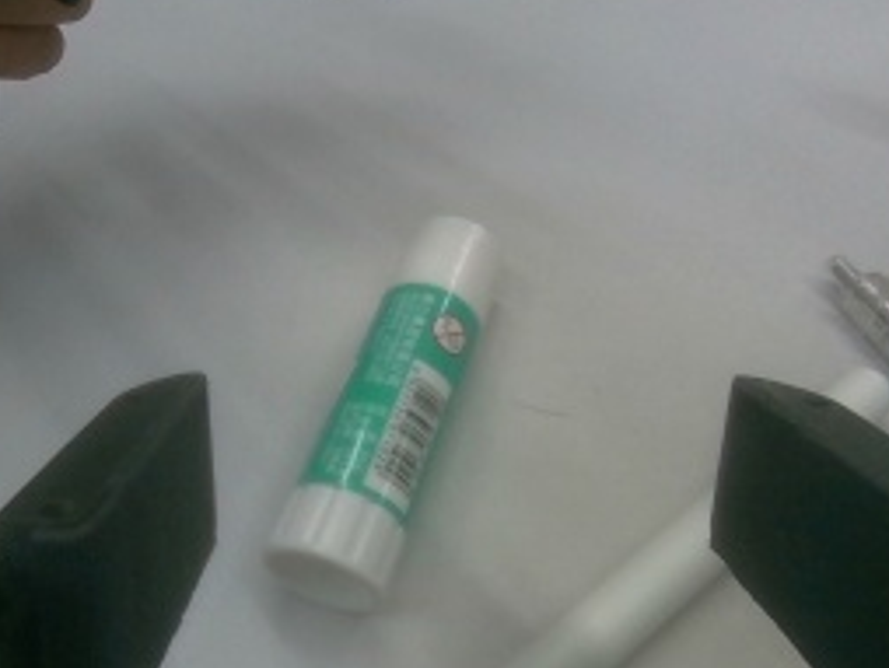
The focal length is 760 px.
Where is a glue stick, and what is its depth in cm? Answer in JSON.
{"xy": [397, 403], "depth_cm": 15.9}
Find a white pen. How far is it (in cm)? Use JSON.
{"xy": [600, 645], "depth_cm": 13.5}
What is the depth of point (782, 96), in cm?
25.4
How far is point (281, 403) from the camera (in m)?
0.191
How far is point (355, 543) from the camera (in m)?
0.142
